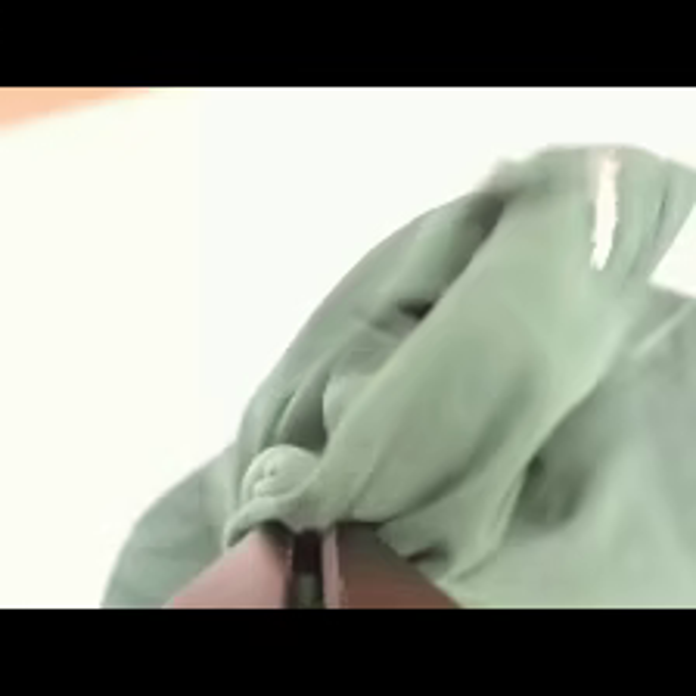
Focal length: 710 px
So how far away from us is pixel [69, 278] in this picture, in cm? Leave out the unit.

39.9

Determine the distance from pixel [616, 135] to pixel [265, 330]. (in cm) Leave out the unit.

19.7

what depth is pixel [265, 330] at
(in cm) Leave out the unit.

37.3

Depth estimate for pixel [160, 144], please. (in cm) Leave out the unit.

39.9

